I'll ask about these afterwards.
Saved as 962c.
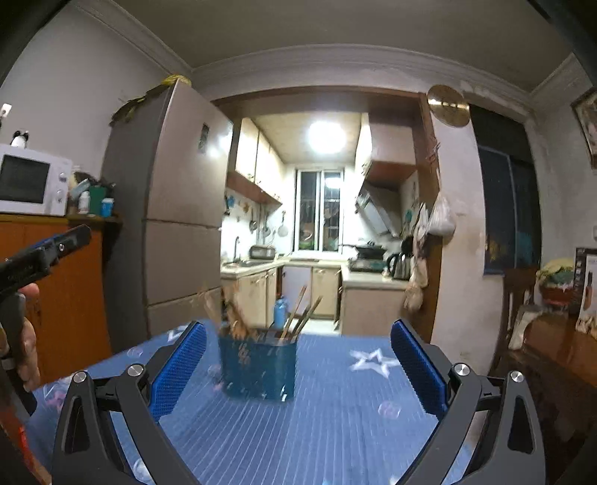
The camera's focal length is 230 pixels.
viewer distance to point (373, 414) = 0.3 m
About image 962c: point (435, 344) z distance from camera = 1.2 m
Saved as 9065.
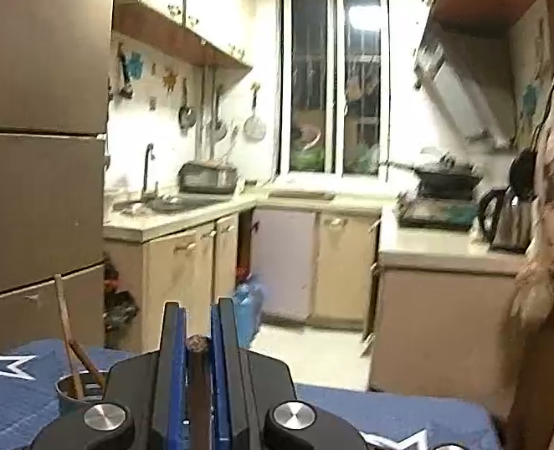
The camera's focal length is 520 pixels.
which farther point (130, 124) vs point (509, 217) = point (130, 124)
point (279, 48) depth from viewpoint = 3.5 m
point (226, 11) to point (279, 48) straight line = 0.7 m
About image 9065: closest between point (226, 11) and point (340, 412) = point (340, 412)
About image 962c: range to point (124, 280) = 0.8 m
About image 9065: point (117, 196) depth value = 2.5 m
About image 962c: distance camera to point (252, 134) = 2.1 m
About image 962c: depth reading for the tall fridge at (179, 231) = 1.0 m
